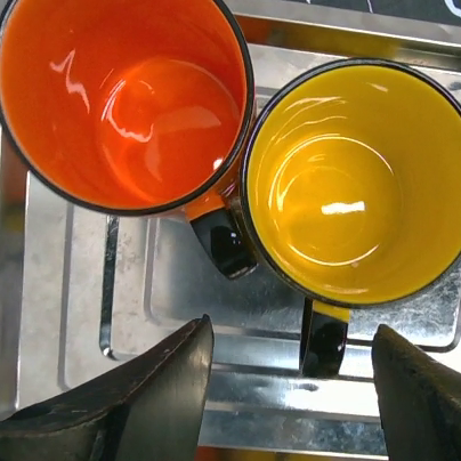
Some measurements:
If the goal is to get the yellow mug at [363, 185] farther from the photo's vertical midline, should I tap its right or left side?
left

To crop this photo so the yellow mug at [363, 185] is cut out but the orange mug at [127, 96] stays in, which side should be trimmed: right or left?
right

For the metal tray at [79, 288] to come early in a sideways sweep across the picture, which side should the sweep start on, left or right?
left

Moving the orange mug at [127, 96] away from the photo's centre by pulling: which side is the puller on, right or left?
left

